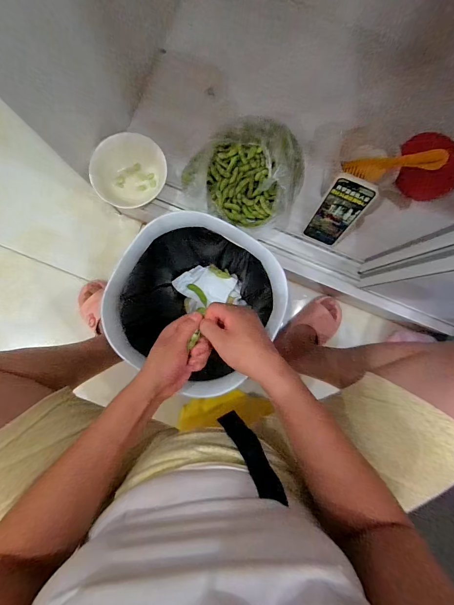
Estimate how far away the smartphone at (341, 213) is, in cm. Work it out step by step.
Edge pixels: (362, 179), (320, 243)
True size across the view ≈ 15.1 cm
Size in pixels = sqrt((362 - 320)^2 + (243 - 179)^2) = 77 px
Focal length ≈ 280 px
Depth = focal length * true size / size in pixels = 280 * 15.1 / 77 = 54.9 cm
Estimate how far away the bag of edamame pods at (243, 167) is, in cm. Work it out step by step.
Edge pixels: (181, 175), (304, 175)
True size across the view ≈ 25.8 cm
Size in pixels = 304 - 181 = 123 px
Depth = focal length * true size / size in pixels = 280 * 25.8 / 123 = 58.7 cm
